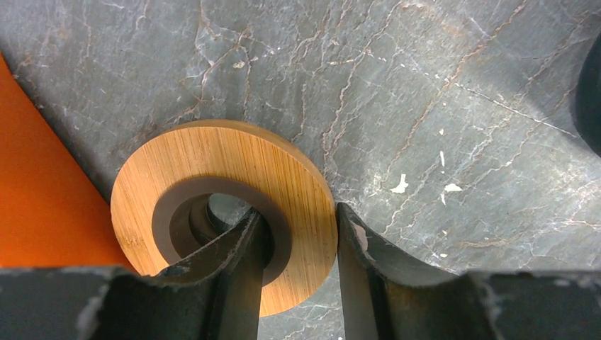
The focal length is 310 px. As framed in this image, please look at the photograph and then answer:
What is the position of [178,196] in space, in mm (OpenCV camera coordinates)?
(-52, 11, 126)

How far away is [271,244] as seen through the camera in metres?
0.14

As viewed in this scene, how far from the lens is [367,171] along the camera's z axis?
0.477 ft

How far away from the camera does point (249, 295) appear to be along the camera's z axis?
92 millimetres

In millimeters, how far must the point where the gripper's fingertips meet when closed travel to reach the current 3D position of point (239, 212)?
34

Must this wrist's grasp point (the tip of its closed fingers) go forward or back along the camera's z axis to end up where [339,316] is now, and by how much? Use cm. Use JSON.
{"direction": "forward", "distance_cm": 4.2}

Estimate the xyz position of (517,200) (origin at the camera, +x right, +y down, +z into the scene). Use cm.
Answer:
(10.4, 1.5, 15.0)

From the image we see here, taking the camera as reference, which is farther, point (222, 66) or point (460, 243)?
point (460, 243)

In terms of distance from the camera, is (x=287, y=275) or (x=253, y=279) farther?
(x=287, y=275)

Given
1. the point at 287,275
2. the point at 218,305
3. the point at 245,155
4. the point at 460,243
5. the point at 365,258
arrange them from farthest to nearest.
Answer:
1. the point at 460,243
2. the point at 287,275
3. the point at 245,155
4. the point at 365,258
5. the point at 218,305

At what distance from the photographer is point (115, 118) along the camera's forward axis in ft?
0.45

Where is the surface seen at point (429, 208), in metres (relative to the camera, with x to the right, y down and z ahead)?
(0.062, 0.019, 0.154)

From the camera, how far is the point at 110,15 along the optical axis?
0.12 meters

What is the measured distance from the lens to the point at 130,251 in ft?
0.46

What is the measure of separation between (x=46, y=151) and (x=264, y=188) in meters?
0.10

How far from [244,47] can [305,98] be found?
3.2 centimetres

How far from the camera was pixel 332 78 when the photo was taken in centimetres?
12.7

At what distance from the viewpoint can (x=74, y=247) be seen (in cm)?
12.9

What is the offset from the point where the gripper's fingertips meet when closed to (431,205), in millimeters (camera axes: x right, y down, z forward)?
(65, -1, 3)

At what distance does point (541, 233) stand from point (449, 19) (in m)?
0.12

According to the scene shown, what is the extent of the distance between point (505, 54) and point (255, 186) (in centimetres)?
11.2

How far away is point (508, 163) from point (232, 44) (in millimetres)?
133

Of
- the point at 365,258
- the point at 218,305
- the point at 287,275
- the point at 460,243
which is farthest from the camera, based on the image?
the point at 460,243

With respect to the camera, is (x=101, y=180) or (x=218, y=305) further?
(x=101, y=180)

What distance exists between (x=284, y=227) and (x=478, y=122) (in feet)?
0.31

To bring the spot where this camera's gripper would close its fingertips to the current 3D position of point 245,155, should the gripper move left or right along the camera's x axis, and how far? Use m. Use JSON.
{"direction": "left", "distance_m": 0.021}

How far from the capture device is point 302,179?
120 millimetres
